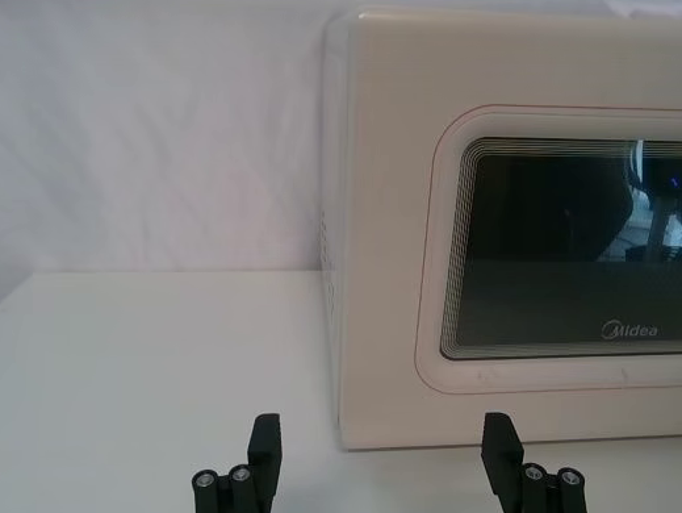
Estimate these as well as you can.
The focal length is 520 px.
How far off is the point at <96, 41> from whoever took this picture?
approx. 46.8 centimetres

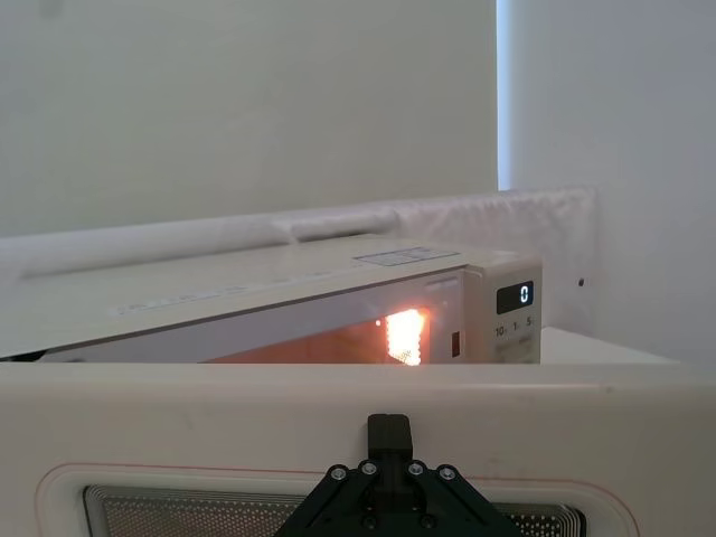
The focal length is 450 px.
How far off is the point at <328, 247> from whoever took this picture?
approx. 53.6 centimetres

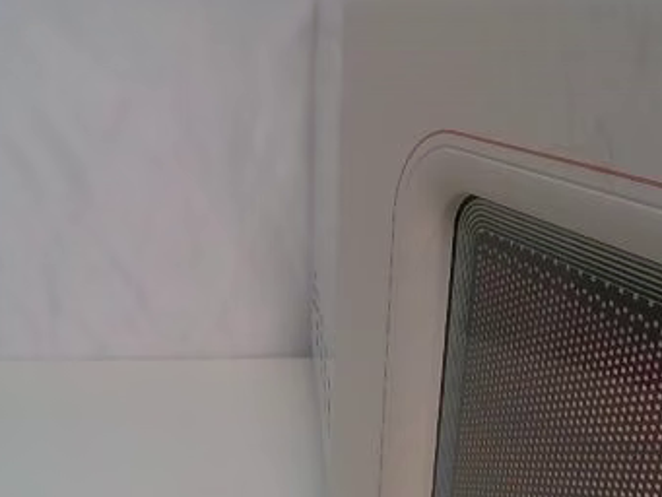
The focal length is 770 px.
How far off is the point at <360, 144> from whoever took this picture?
approx. 23.2 centimetres

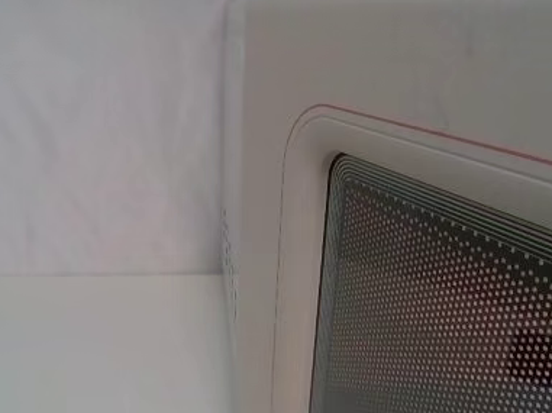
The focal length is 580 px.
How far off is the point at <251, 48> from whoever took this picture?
approx. 23.1 centimetres

